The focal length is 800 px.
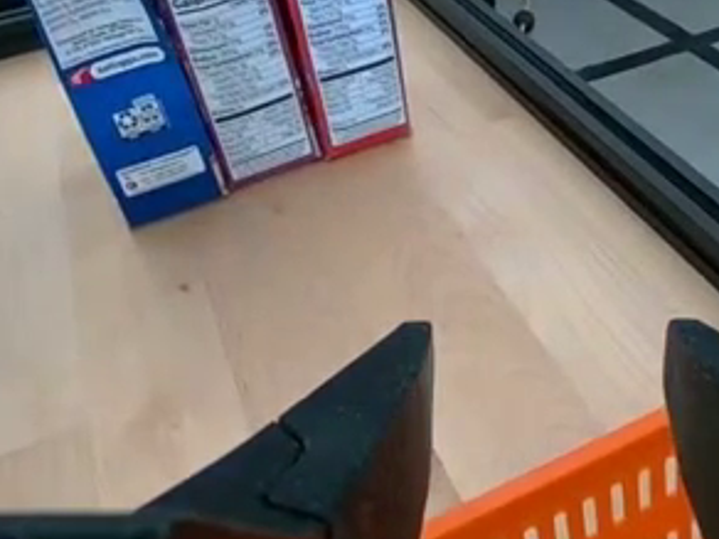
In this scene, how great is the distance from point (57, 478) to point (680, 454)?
8.27 inches

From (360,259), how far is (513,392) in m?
0.09

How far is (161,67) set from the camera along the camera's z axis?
0.31 m

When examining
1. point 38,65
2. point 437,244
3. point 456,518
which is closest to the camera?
point 456,518

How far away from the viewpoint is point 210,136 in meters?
0.33

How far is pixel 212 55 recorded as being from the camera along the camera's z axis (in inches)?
12.19

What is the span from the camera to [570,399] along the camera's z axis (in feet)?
0.79

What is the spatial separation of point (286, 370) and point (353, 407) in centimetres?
19.5

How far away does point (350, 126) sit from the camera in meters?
0.35

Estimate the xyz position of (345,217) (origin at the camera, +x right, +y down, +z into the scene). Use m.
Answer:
(-0.004, -0.021, 0.327)

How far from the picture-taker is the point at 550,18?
89.00 inches

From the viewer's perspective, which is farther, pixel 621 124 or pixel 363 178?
pixel 363 178

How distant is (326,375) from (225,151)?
117mm

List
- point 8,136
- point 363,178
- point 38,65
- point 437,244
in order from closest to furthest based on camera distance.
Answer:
1. point 437,244
2. point 363,178
3. point 8,136
4. point 38,65

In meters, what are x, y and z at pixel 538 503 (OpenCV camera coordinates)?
(0.036, 0.047, 0.160)

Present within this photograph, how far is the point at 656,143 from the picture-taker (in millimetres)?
297

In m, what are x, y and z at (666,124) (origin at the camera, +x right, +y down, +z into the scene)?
(0.717, -0.338, 1.767)

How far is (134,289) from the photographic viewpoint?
12.49 inches

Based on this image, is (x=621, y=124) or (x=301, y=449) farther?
(x=621, y=124)

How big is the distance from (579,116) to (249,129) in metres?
0.14

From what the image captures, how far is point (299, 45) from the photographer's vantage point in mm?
320

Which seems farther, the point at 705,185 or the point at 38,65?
the point at 38,65

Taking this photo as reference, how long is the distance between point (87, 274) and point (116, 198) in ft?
0.10
